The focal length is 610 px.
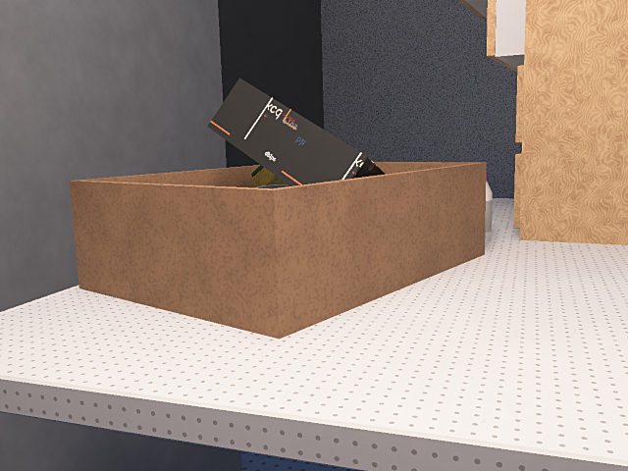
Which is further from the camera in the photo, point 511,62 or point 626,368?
point 511,62

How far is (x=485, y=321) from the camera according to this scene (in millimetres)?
523

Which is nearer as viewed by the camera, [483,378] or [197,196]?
[483,378]

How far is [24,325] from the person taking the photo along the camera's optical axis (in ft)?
1.81

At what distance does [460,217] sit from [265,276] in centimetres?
32.8

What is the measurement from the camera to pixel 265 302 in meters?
0.49

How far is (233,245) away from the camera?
0.51 m

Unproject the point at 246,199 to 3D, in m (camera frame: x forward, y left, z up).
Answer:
(0.490, 0.054, 0.029)

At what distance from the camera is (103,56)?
1.19 metres

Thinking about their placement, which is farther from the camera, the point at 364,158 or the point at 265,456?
the point at 265,456

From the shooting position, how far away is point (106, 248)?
0.63 meters

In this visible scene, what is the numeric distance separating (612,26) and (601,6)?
0.104 feet

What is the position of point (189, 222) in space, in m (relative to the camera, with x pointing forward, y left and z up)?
(0.539, 0.110, 0.012)

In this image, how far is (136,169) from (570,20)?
88.4 cm

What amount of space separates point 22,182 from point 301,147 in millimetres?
605

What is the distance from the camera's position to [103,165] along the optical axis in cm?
120.1

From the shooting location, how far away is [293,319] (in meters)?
0.50
